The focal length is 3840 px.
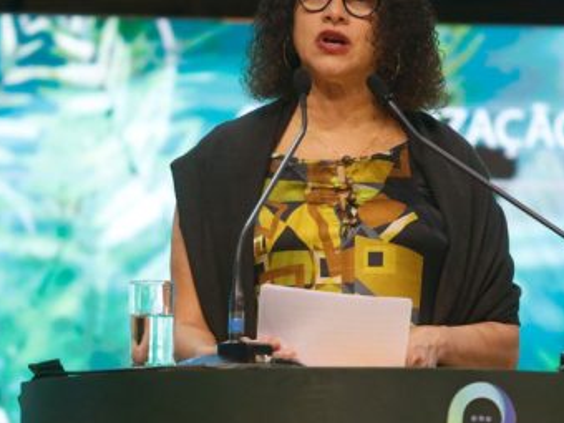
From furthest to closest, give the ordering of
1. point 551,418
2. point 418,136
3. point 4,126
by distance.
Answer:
point 4,126
point 418,136
point 551,418

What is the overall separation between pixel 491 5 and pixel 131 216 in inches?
64.0

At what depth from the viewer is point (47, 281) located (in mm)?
11971

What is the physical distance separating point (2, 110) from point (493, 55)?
5.16 feet

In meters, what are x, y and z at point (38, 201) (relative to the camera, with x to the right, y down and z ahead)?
(-0.76, -0.03, 12.03)

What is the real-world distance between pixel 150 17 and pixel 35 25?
0.38 metres

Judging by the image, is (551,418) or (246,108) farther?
(246,108)

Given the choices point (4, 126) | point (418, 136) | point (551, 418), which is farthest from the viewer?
point (4, 126)

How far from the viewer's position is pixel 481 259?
5.82 metres

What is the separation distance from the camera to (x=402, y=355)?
5.03 metres

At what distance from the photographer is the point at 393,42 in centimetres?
599

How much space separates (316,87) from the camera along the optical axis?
597 cm

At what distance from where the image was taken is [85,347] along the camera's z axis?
1187cm

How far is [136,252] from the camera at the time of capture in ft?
39.3

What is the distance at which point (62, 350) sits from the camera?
38.9ft

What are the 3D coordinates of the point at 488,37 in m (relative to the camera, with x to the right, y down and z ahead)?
(0.66, -0.56, 12.26)

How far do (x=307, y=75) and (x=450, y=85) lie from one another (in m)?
6.42

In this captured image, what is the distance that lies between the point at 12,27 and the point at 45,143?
0.39 metres

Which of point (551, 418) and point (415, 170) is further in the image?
point (415, 170)

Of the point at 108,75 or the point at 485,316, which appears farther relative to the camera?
the point at 108,75

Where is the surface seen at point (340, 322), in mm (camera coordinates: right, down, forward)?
(77, 145, 5005)

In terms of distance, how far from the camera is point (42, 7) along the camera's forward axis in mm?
12689

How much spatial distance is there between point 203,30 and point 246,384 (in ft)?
25.8
